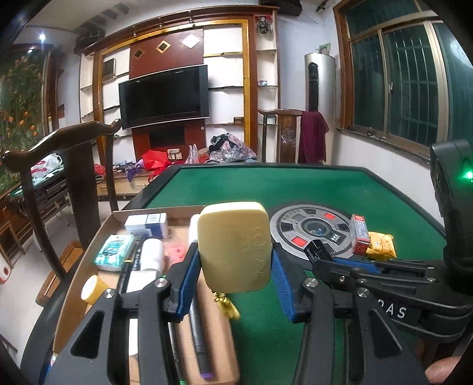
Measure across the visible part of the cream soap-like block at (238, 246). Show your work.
Actual size ≈ 4.5 cm
Opposite edges: (199, 251), (271, 243)
Size in pixels = sqrt((271 - 199)^2 + (251 - 243)^2) = 72 px
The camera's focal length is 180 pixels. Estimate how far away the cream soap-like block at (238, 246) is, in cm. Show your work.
Depth = focal length * actual size / size in pixels = 180 * 4.5 / 72 = 11.2 cm
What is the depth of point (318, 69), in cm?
142.1
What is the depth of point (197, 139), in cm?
221.0
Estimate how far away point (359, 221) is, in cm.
29.6
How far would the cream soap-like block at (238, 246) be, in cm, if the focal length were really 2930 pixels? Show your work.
Depth = focal length * actual size / size in pixels = 2930 * 4.5 / 72 = 183.1 cm
